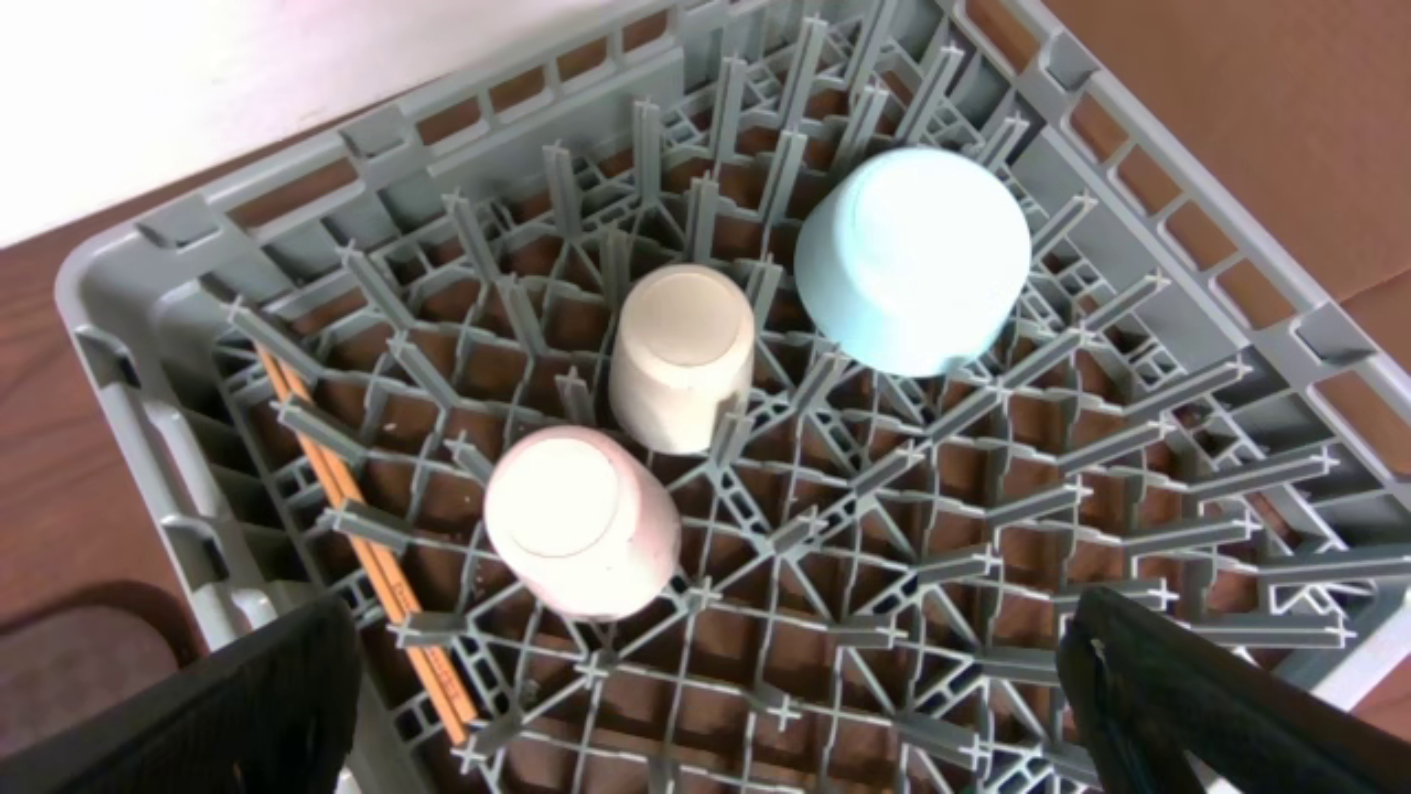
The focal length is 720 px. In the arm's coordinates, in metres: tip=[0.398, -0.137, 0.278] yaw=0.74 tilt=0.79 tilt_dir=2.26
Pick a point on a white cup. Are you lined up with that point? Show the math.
White cup: pixel (580, 510)
Spot straight below the gripper: (669, 663)
Error right in the picture ~ -0.034 m
Error up in the picture ~ 0.050 m
Picture right, in the arm's axes = (cos(yaw), sin(yaw)) = (cos(0.74), sin(0.74)) = (0.738, 0.674)
Picture up, in the arm's axes = (-sin(yaw), cos(yaw)) = (-0.674, 0.738)
Move = error right * picture right + error up * picture up = -0.034 * (0.738, 0.674) + 0.050 * (-0.674, 0.738) = (-0.059, 0.014) m
Goal = tip + move = (0.398, -0.137) + (-0.059, 0.014) = (0.339, -0.123) m
Length of the move = sqrt((-0.059)**2 + 0.014**2) = 0.061 m
Lined up (within 0.02 m)? 0.061 >= 0.02, so no
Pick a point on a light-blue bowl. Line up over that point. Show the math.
Light-blue bowl: pixel (913, 252)
Spot straight below the gripper: (669, 663)
Error right in the picture ~ 0.108 m
Error up in the picture ~ 0.180 m
Picture right, in the arm's axes = (cos(yaw), sin(yaw)) = (cos(0.74), sin(0.74)) = (0.738, 0.674)
Picture up, in the arm's axes = (-sin(yaw), cos(yaw)) = (-0.674, 0.738)
Move = error right * picture right + error up * picture up = 0.108 * (0.738, 0.674) + 0.180 * (-0.674, 0.738) = (-0.042, 0.206) m
Goal = tip + move = (0.398, -0.137) + (-0.042, 0.206) = (0.356, 0.069) m
Length of the move = sqrt((-0.042)**2 + 0.206**2) = 0.210 m
Already lined up (within 0.02 m)? 0.210 >= 0.02, so no
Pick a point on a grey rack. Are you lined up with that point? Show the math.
Grey rack: pixel (1134, 455)
Spot straight below the gripper: (669, 663)
Error right in the picture ~ 0.252 m
Error up in the picture ~ 0.108 m
Picture right, in the arm's axes = (cos(yaw), sin(yaw)) = (cos(0.74), sin(0.74)) = (0.738, 0.674)
Picture up, in the arm's axes = (-sin(yaw), cos(yaw)) = (-0.674, 0.738)
Move = error right * picture right + error up * picture up = 0.252 * (0.738, 0.674) + 0.108 * (-0.674, 0.738) = (0.113, 0.250) m
Goal = tip + move = (0.398, -0.137) + (0.113, 0.250) = (0.511, 0.113) m
Length of the move = sqrt(0.113**2 + 0.250**2) = 0.274 m
Lined up (within 0.02 m)? 0.274 >= 0.02, so no
